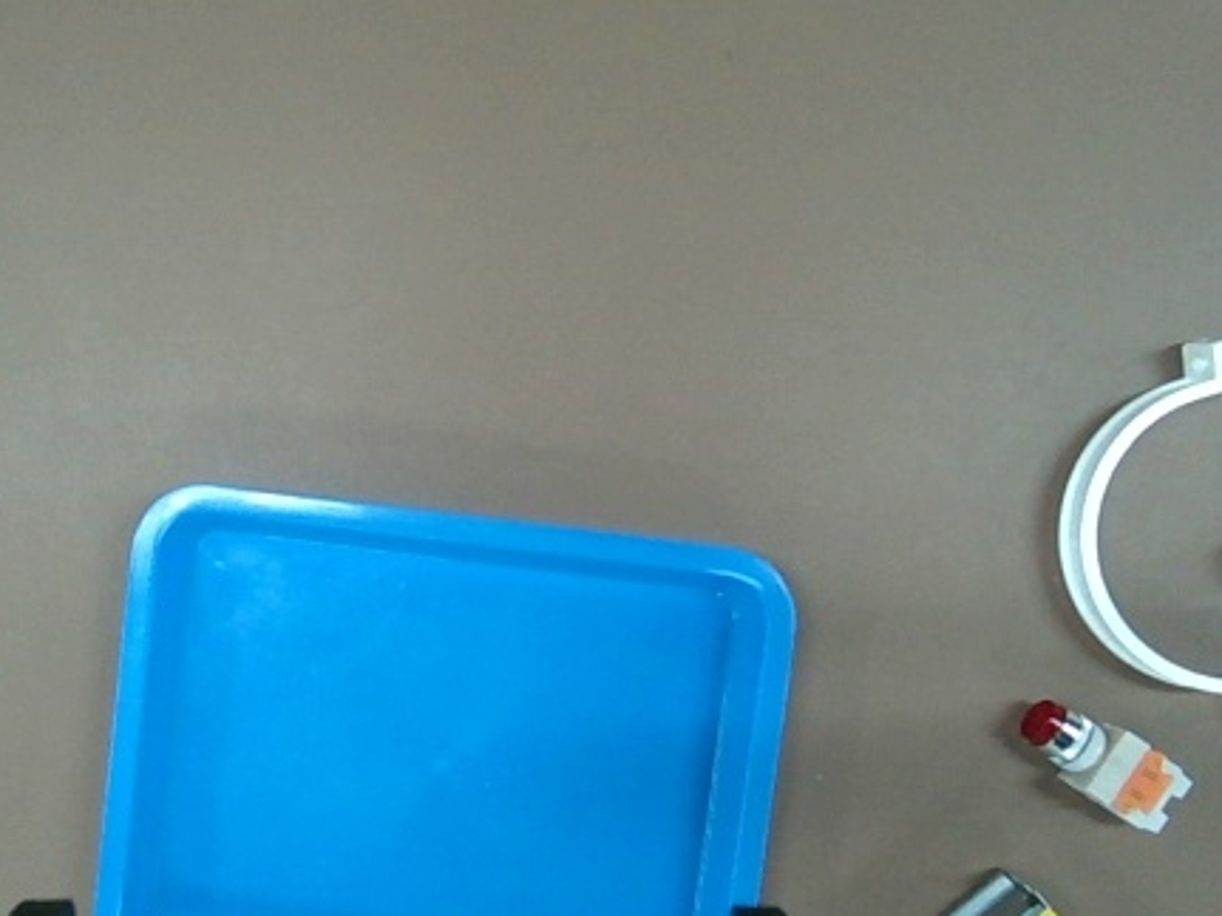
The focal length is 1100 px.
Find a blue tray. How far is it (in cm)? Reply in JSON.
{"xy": [446, 764], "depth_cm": 57.9}
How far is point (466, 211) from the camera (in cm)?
57.0
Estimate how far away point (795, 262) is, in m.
0.569
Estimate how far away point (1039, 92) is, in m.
0.565
